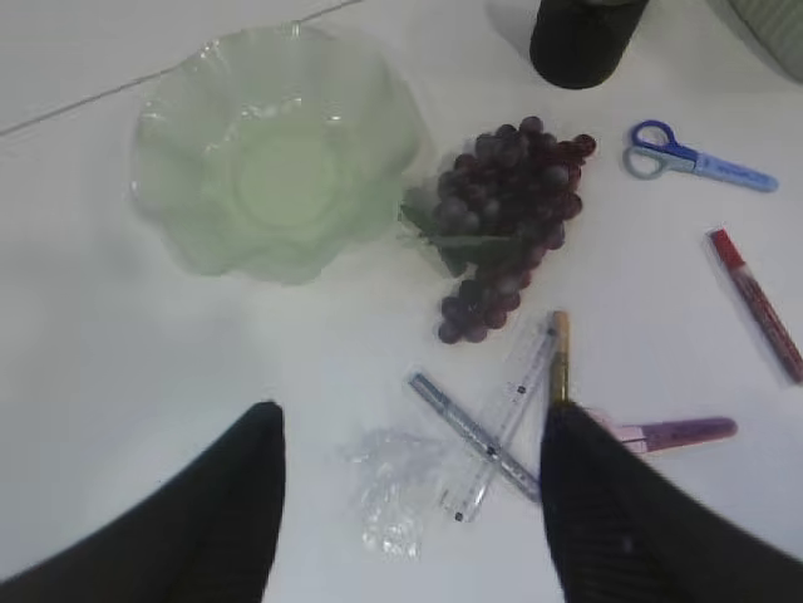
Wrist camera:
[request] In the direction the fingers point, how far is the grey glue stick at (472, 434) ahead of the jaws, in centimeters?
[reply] approximately 28.6 centimeters
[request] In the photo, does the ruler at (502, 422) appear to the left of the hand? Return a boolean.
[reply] false
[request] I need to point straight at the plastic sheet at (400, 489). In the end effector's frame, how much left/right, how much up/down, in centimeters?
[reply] 0.6 centimeters to the left, 23.5 centimeters down
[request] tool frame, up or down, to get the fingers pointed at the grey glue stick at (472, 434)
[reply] down
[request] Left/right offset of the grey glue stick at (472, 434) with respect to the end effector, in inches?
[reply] 1.9 inches to the right
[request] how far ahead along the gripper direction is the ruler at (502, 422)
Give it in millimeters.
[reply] approximately 295 millimeters
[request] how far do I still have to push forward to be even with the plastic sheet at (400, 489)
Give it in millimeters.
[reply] approximately 270 millimeters
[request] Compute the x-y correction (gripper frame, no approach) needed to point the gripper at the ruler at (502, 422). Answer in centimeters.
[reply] 7.1 centimeters to the right, 19.4 centimeters down
